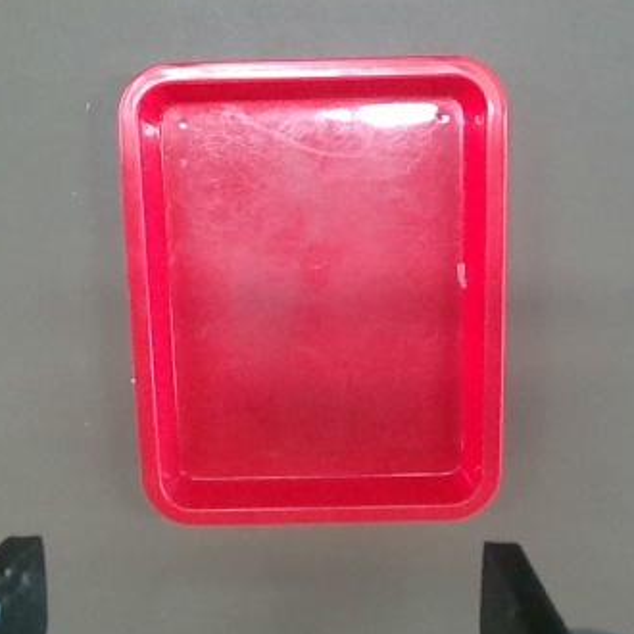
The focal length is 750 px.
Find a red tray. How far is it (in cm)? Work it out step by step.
Position in the image: (317, 206)
Endpoints: (310, 62), (321, 519)
Apparent size = sqrt((321 - 310)^2 + (519 - 62)^2) = 457 px
Actual size: about 33.0 cm
Depth = focal length * actual size / apparent size = 750 * 33.0 / 457 = 54.2 cm
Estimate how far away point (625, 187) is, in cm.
54.1
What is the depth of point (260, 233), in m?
0.548
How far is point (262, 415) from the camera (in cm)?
57.1
